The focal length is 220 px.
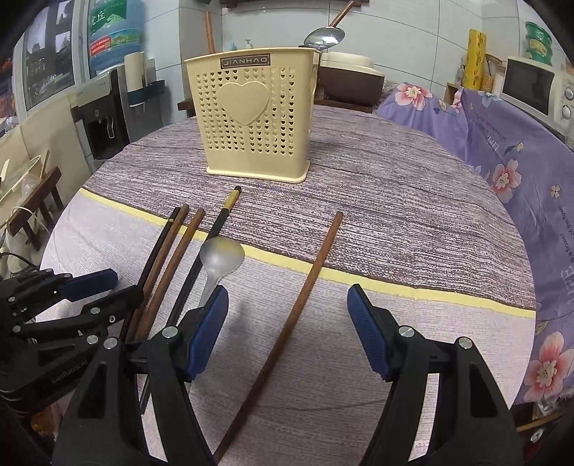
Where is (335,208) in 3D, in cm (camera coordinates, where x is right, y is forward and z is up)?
(5.0, 22.5, 2.4)

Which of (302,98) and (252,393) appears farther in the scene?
(302,98)

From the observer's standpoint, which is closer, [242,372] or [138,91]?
[242,372]

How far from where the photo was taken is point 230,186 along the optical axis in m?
0.251

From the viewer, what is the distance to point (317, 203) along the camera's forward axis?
0.755 feet

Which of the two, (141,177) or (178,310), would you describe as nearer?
(178,310)

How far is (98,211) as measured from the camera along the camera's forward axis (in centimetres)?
22.1

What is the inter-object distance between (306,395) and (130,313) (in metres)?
0.140

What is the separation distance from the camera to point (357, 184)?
25.7 cm

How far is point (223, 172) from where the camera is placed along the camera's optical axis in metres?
0.267

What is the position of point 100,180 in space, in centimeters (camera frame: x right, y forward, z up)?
(-33.8, 28.4, 9.2)

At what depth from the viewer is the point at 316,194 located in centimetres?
24.2

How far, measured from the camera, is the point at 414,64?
2.512 feet

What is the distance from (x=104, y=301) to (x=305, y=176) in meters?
0.241

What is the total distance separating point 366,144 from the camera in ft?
1.161

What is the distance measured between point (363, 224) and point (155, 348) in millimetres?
197

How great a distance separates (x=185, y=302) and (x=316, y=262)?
0.106m

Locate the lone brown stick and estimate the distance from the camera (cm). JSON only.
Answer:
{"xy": [287, 323], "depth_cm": 13.7}
